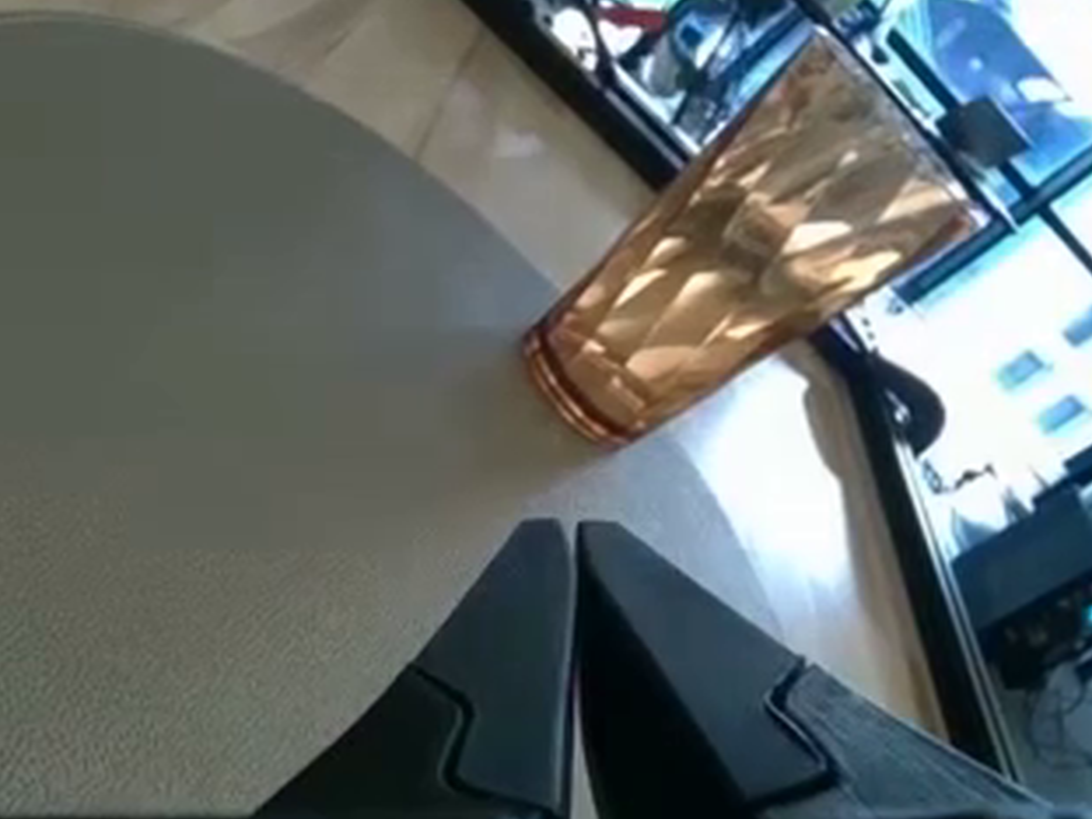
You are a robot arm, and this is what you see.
- Counting pixel columns from the left edge, does the amber cup come after the middle column?
A. no
B. yes
- B. yes
- On which side should I place a label so it stays clear of the amber cup, right or left?
A. right
B. left
- B. left
